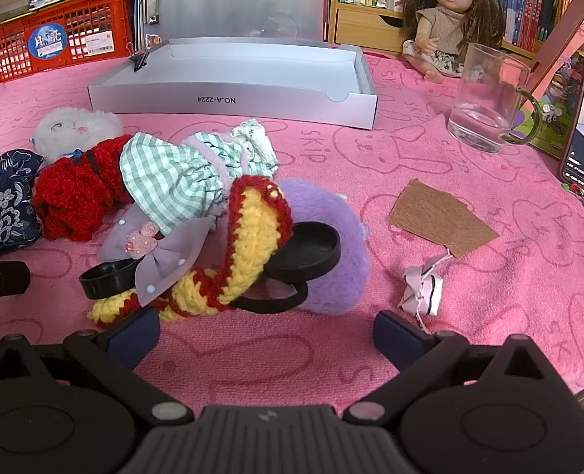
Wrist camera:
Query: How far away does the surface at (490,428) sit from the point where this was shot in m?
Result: Roughly 0.047 m from the viewpoint.
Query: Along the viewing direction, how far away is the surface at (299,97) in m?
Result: The camera is 0.278 m from the surface at (299,97).
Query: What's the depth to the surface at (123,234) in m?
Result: Roughly 0.163 m.
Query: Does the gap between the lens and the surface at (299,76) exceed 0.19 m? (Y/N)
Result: Y
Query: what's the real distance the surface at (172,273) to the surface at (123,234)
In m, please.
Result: Just about 0.049 m.
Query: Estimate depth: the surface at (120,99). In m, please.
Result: Close to 0.289 m.
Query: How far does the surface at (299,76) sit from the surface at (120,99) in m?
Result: ~0.214 m
